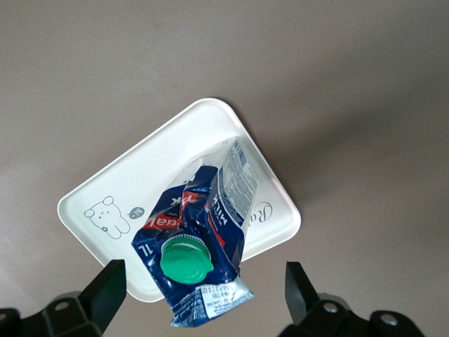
Input: Before grasping, in my camera's picture, do I need to go up or down to point straight at the white tray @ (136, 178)? Tell me briefly.
Output: Should be up.
Input: Distance from the end of the fingers to the green cap, please. Tell me briefly.
Output: Looks like 14 mm.
Input: Lateral shift needed to align the end effector with the white tray? Tell me briefly.
Output: Something like 111 mm to the left.
Input: Is the gripper going to be short of the white tray even after moving 500 mm in the direction it points? Answer yes or no.
Output: No.
